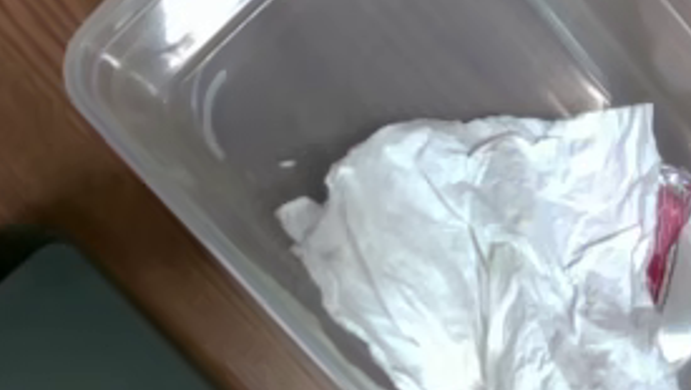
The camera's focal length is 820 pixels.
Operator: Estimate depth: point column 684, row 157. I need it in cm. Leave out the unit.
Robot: 37.4
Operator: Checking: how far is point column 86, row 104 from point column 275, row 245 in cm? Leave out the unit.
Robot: 12.4
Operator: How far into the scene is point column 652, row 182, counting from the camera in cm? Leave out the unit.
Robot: 34.4
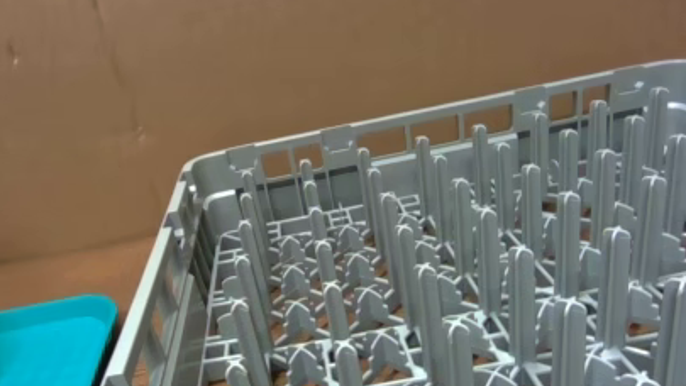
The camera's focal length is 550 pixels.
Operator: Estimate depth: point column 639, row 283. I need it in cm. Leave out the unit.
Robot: 40.3
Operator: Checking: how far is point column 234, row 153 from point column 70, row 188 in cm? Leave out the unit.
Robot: 21.1
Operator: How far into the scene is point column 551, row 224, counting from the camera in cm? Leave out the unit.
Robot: 46.9
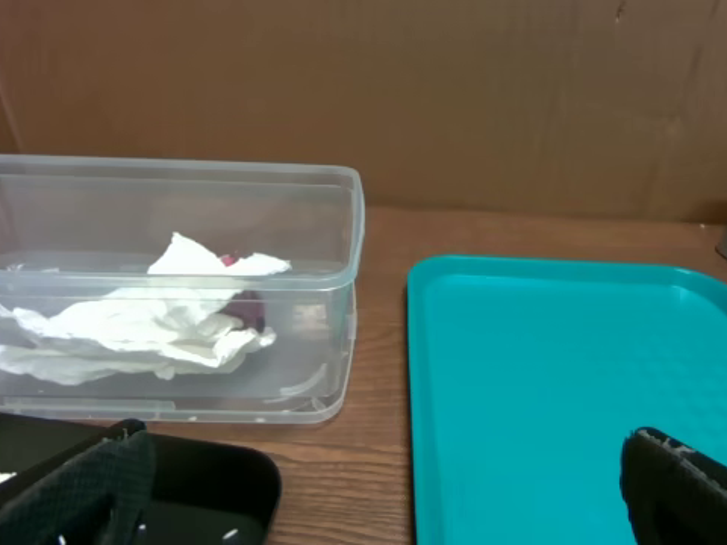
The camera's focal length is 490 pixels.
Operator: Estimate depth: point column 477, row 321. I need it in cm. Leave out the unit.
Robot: 40.9
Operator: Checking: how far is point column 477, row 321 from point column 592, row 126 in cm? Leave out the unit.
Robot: 30.2
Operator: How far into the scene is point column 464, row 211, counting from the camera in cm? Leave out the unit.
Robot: 60.8
